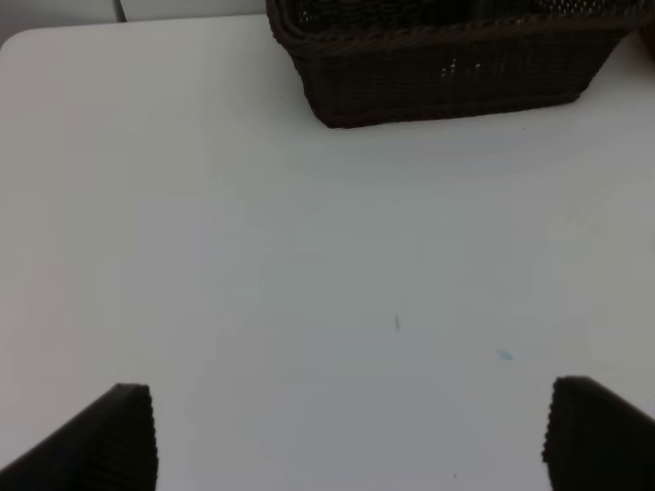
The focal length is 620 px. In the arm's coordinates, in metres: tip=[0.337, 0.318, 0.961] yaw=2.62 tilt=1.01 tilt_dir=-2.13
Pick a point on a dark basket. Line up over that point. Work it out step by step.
Dark basket: at (376, 61)
Spot straight below the gripper: below the picture
Offset right in the picture ≈ 0.041 m
Offset up in the picture ≈ 0.336 m
Picture right, in the arm's axes = (cos(yaw), sin(yaw)) = (cos(2.62), sin(2.62)) = (-0.867, 0.498)
Picture up, in the arm's axes = (-sin(yaw), cos(yaw)) = (-0.498, -0.867)
Move = offset right * picture right + offset up * picture up = 0.041 * (-0.867, 0.498) + 0.336 * (-0.498, -0.867) = (-0.203, -0.271) m
New position = tip + move = (0.337, 0.318) + (-0.203, -0.271) = (0.134, 0.047) m
Distance to move = sqrt((-0.203)^2 + (-0.271)^2) = 0.339 m
Lined up to begin with (within 0.02 m)? 0.339 >= 0.02, so no
